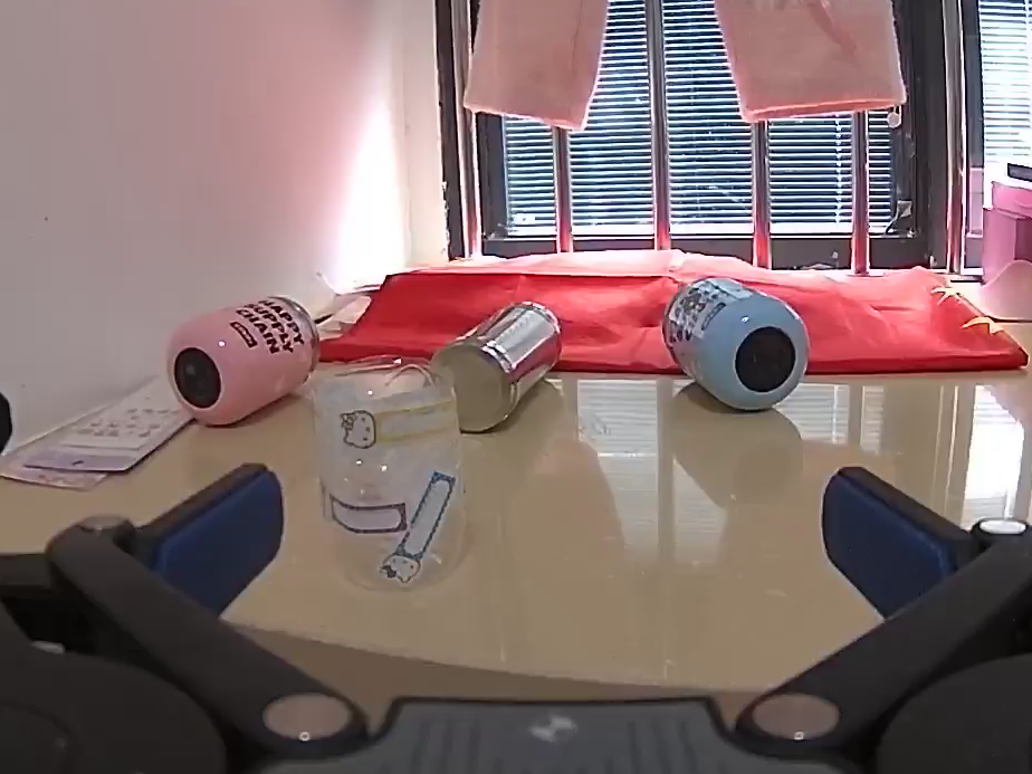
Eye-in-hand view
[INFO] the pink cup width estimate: 8 centimeters
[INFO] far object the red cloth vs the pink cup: the red cloth
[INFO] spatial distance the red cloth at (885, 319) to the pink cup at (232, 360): 60 centimeters
